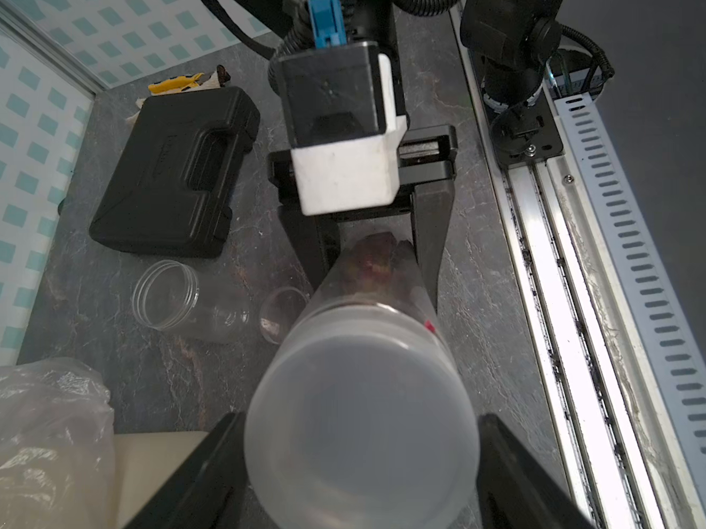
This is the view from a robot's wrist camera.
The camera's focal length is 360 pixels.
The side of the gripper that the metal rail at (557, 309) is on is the right.
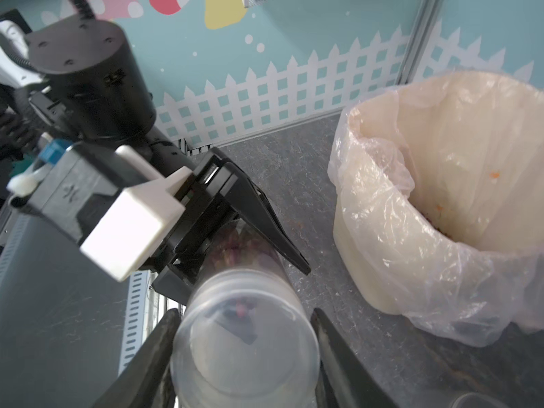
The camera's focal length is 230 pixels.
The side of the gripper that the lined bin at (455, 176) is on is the right.
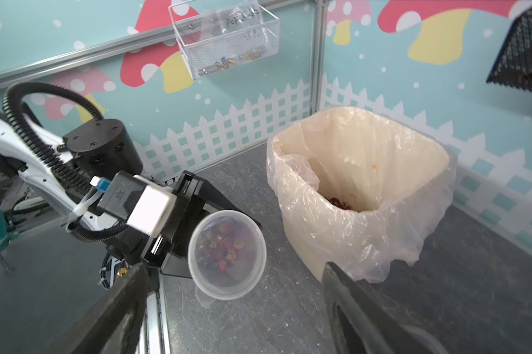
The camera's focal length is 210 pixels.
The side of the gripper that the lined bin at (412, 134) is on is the right.
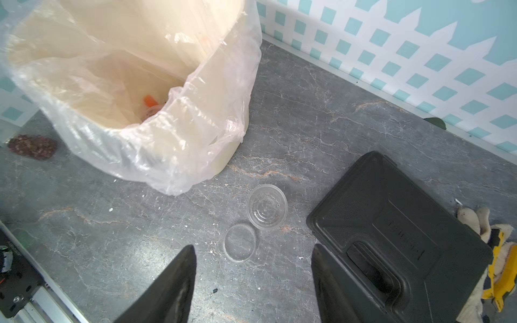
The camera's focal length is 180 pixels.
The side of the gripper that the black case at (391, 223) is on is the right.
